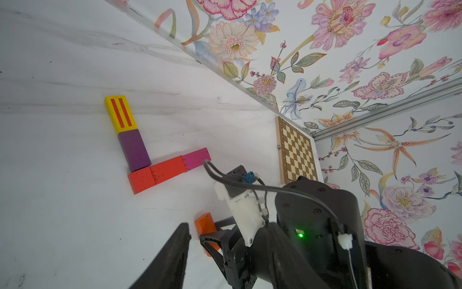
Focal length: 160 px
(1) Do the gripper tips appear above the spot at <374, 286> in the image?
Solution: Yep.
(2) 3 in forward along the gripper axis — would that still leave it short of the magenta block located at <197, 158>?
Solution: Yep.
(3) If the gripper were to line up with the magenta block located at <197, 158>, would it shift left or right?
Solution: Left.
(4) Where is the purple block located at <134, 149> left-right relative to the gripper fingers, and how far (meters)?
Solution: Left 0.15 m.
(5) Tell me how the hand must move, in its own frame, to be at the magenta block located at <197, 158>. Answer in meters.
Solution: Left 0.06 m, then down 0.08 m, then forward 0.21 m.
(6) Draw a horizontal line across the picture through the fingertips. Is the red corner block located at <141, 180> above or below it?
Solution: Above.
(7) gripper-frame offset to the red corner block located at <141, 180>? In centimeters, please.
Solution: Left 13 cm, then down 7 cm, then forward 13 cm.
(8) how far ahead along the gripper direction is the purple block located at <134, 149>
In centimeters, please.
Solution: About 16 cm.
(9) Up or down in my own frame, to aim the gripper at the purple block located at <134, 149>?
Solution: Down.
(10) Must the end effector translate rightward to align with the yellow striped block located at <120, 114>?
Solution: Nope.
